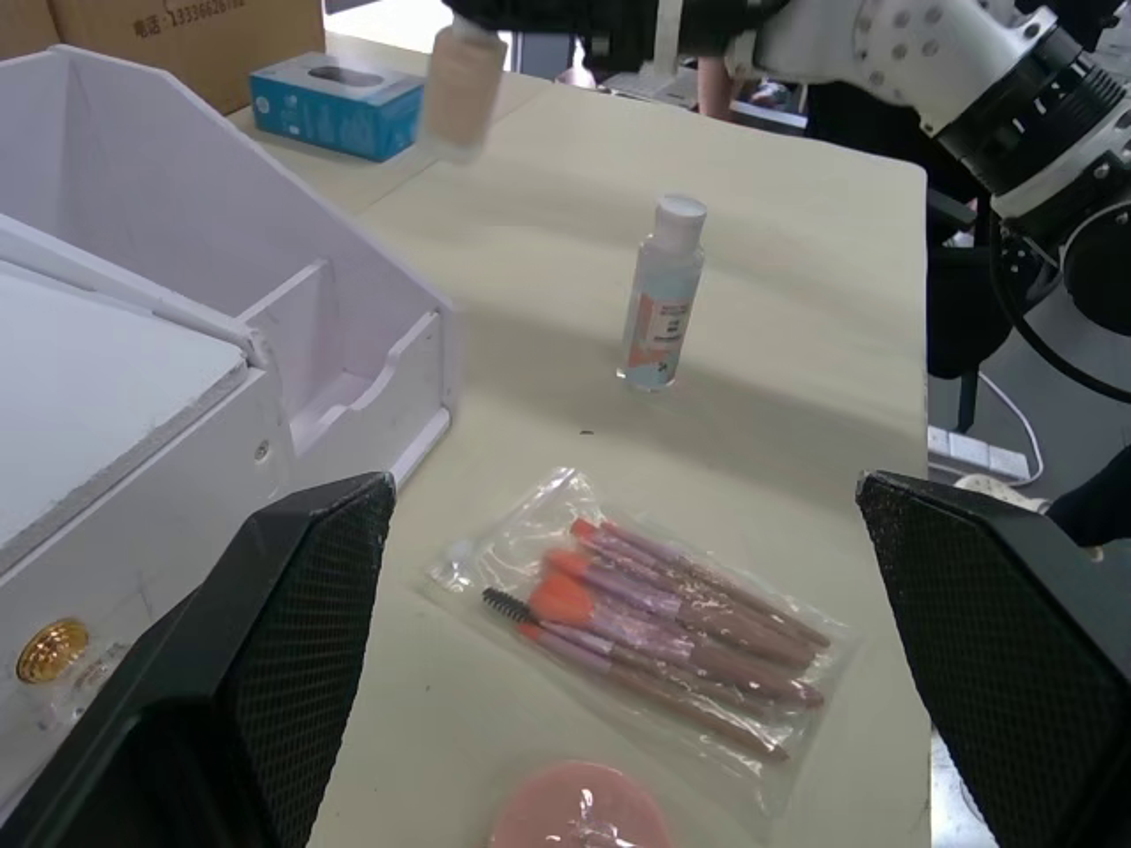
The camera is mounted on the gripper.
Operator: Say the gold knob is blown rightward. Does it drift toward the edge or the middle of the image?
Robot: the middle
Operator: To crop this photo so the bottle at pixel [668, 264] is cut out but the gold knob stays in, which side should be trimmed: left or right?
Robot: right
Operator: Suppose you stand behind the camera facing the same way. Which shoulder, right or left, is the small blue box at pixel [315, 98] closer to?
Robot: left
Operator: If detections are sorted by top-left-origin y in descending order, which comes first, the bottle at pixel [668, 264] or the gold knob?
Robot: the gold knob
Operator: If two balls were rolled at equal speed straight from the camera, one to the gold knob and one to the bottle at pixel [668, 264], which object would be hit later, the bottle at pixel [668, 264] or the gold knob?
Robot: the bottle
